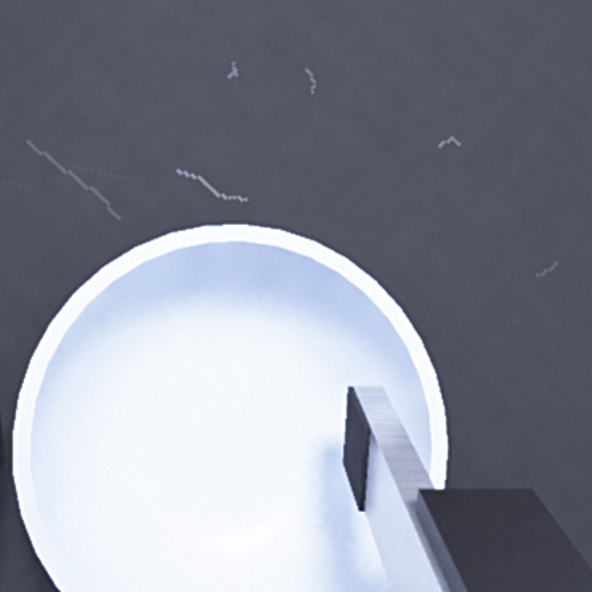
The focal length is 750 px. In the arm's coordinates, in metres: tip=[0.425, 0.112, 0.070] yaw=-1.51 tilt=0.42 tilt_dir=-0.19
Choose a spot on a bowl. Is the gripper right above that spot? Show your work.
Bowl: at (215, 435)
Where the gripper would land: (167, 416)
Offset right in the image ≈ 0.011 m
Offset up in the image ≈ -0.004 m
Image right, in the arm's axes = (cos(yaw), sin(yaw)) = (cos(-1.51), sin(-1.51)) = (0.061, -0.998)
Image up, in the arm's axes = (-sin(yaw), cos(yaw)) = (0.998, 0.061)
Move = offset right · image right + offset up · image up = 0.011 · (0.061, -0.998) + (-0.004) · (0.998, 0.061) = (-0.003, -0.011) m
Goal = tip + move = (0.425, 0.112) + (-0.003, -0.011) = (0.422, 0.101) m
Length of the move = √((-0.003)² + (-0.011)²) = 0.011 m
Lined up (within 0.02 m)? 0.011 < 0.02, so yes
